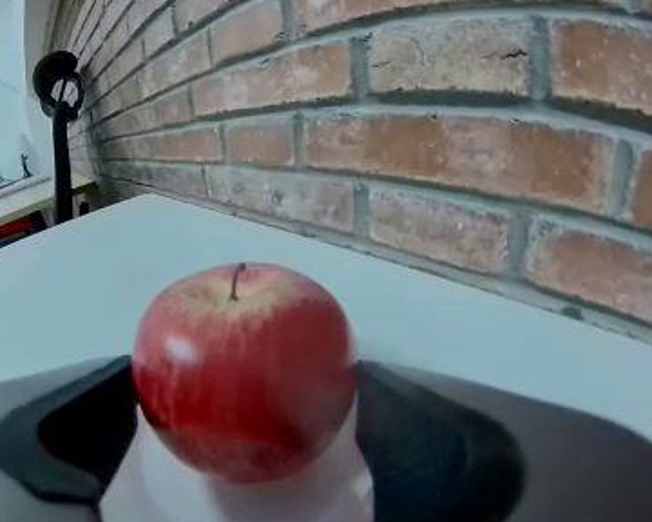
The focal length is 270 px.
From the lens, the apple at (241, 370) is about 0.062 m away.
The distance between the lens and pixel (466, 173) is 0.180 m.
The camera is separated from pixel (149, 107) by 0.362 m.
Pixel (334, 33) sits 0.174 m from the camera.
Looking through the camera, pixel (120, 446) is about 0.062 m away.
